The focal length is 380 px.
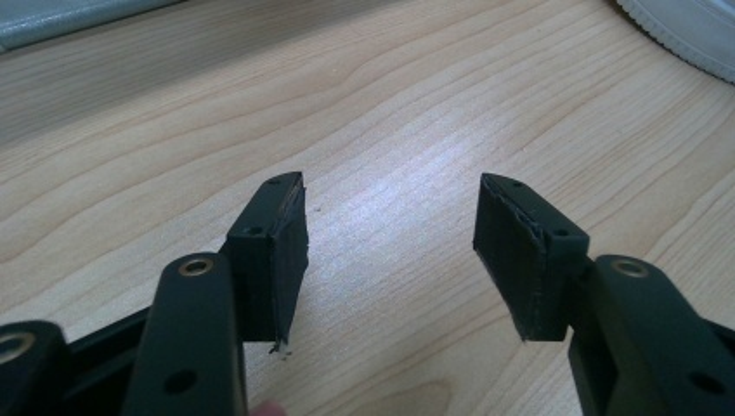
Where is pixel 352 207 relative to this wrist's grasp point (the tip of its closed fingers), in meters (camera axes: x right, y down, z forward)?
(-0.010, 0.004, 0.036)

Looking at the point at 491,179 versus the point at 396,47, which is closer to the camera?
the point at 491,179

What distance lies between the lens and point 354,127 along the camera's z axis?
160 millimetres

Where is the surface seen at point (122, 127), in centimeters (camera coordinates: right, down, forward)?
(-9.4, -3.1, 14.3)

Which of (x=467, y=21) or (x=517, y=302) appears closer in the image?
(x=517, y=302)

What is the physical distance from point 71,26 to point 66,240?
3.77 inches

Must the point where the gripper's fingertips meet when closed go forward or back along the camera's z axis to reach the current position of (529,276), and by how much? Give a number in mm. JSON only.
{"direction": "back", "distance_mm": 27}

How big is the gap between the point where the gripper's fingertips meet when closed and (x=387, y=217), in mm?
38

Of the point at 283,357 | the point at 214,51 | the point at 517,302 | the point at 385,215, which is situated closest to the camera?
the point at 517,302

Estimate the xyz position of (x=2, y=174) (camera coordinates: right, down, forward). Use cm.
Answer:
(-12.6, -1.2, 12.9)

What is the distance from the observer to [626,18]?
8.85 inches

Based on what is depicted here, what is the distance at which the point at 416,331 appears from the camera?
12.8 centimetres

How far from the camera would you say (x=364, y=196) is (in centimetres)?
14.7

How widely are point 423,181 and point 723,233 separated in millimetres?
138

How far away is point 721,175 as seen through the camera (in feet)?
0.593

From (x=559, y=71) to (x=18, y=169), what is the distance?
9.38 inches

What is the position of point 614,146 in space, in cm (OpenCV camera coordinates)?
(11.8, -3.0, 17.8)

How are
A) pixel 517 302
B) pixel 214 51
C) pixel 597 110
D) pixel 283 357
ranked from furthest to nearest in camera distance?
pixel 597 110 → pixel 214 51 → pixel 283 357 → pixel 517 302

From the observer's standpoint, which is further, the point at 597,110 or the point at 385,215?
the point at 597,110

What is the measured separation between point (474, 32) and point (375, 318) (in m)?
0.157

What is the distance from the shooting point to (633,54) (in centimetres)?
21.0

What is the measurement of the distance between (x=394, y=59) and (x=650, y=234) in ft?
0.452

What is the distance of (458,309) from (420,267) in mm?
20

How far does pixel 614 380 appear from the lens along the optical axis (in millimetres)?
63

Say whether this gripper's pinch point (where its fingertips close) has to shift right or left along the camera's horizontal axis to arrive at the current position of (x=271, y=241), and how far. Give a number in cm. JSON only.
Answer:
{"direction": "left", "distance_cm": 2.4}

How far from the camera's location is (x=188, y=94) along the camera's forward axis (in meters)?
0.154

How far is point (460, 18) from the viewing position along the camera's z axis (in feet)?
0.657
